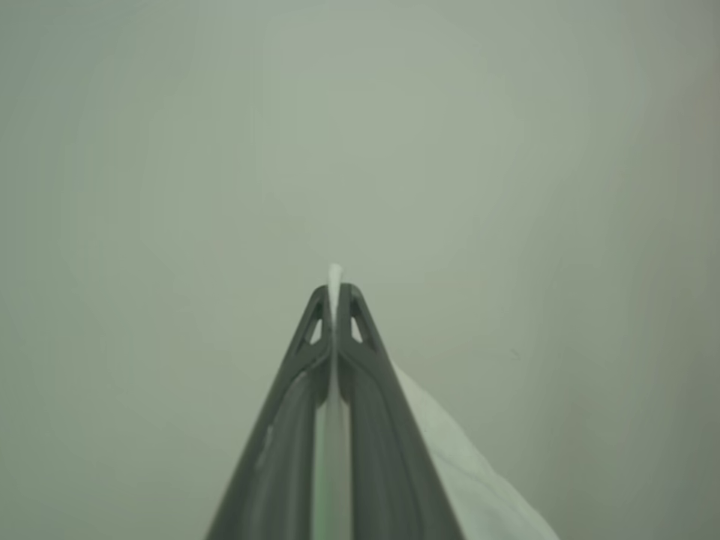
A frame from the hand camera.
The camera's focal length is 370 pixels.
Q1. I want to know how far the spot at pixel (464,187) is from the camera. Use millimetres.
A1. 450

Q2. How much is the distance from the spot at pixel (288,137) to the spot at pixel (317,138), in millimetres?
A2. 32

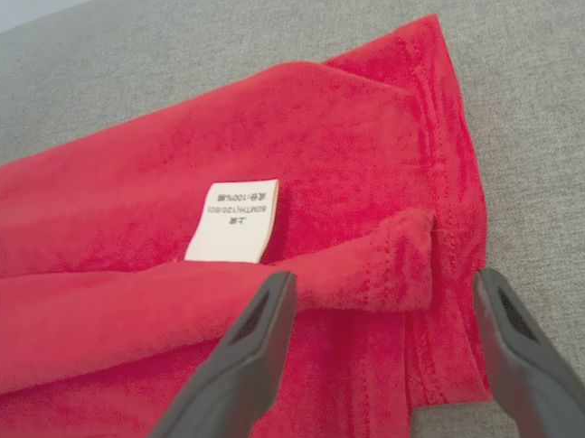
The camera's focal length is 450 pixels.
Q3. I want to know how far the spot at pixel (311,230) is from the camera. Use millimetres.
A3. 150

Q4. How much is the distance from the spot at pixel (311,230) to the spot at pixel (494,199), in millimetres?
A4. 67

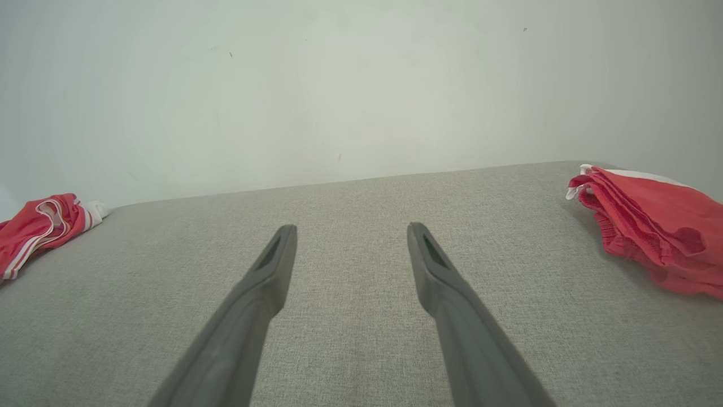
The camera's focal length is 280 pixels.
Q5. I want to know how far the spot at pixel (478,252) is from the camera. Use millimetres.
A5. 263

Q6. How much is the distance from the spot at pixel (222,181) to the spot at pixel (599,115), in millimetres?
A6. 850

